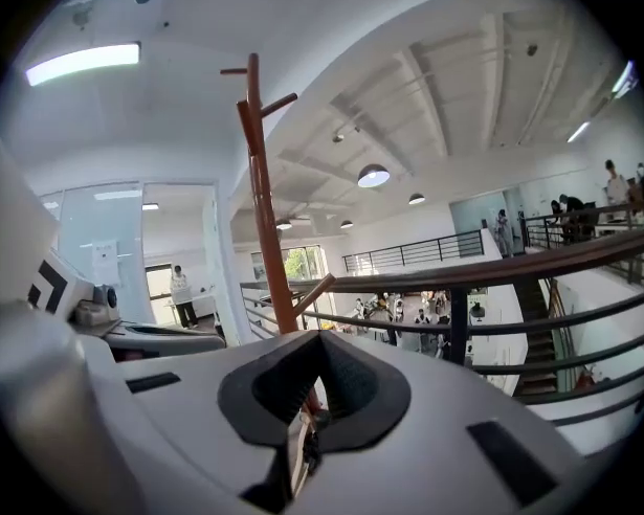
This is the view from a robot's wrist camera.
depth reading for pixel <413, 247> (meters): 5.81
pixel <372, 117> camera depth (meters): 2.53
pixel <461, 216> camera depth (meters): 4.51
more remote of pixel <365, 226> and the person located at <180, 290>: pixel <365, 226>
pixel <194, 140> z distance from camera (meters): 1.46
